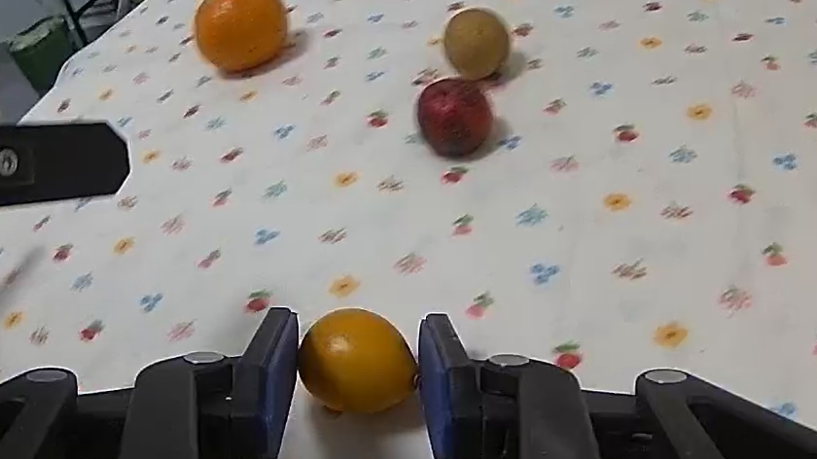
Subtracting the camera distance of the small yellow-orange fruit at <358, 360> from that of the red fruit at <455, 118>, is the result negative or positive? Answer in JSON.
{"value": "positive"}

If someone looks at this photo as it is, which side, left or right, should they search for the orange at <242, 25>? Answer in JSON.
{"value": "left"}

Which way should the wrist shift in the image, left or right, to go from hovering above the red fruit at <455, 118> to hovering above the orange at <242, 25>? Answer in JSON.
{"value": "left"}

